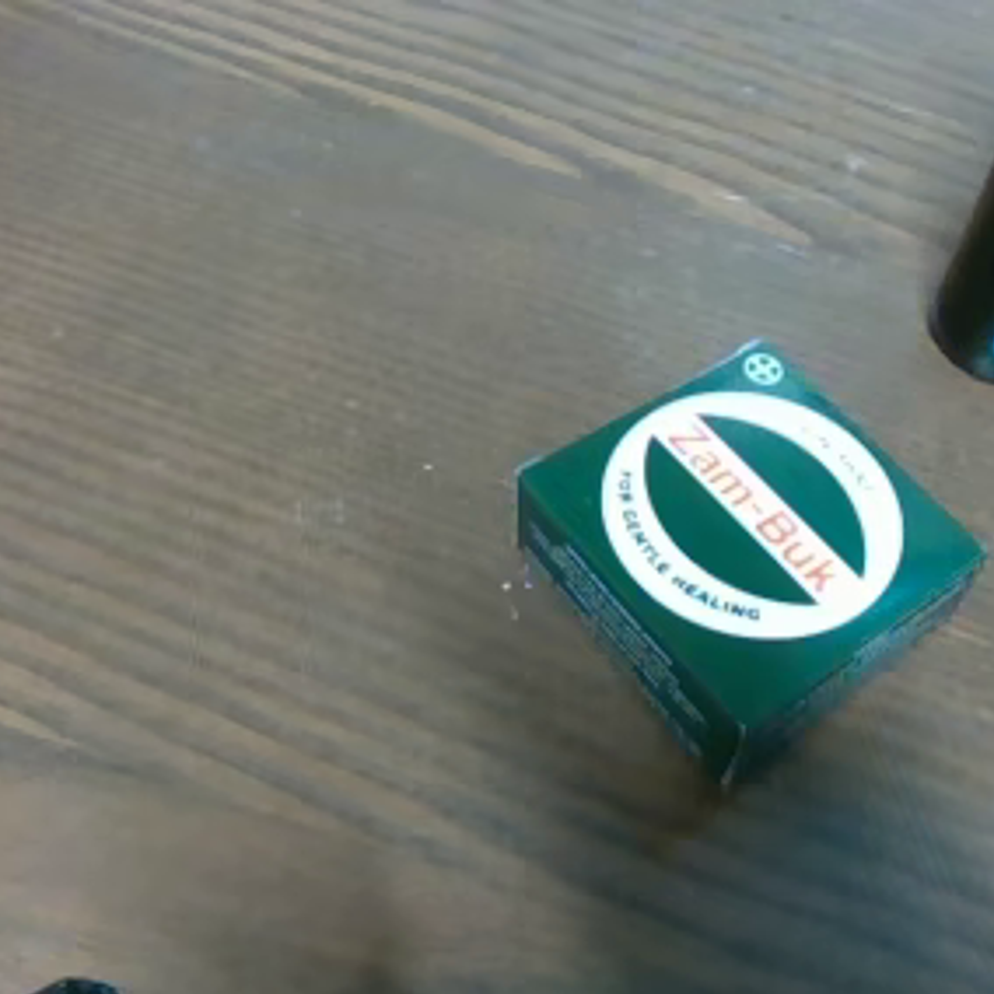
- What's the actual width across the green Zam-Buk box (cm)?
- 6.4cm
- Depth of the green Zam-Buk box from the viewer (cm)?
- 20.4cm
